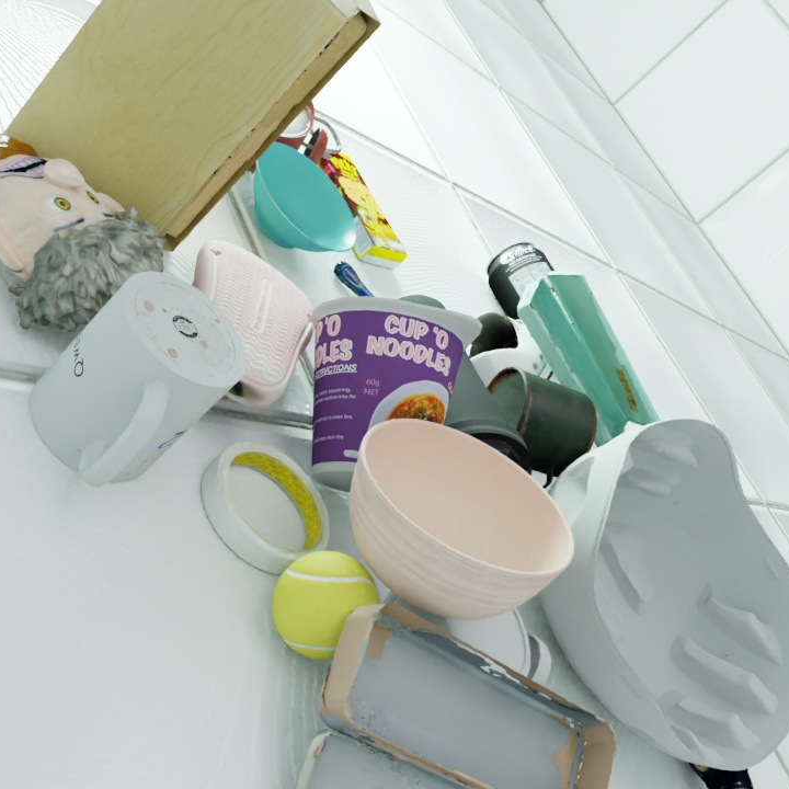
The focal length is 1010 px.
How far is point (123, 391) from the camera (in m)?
0.53
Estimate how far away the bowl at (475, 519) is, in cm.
64.4
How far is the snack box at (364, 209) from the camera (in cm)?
108.0
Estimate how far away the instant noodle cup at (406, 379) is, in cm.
73.8
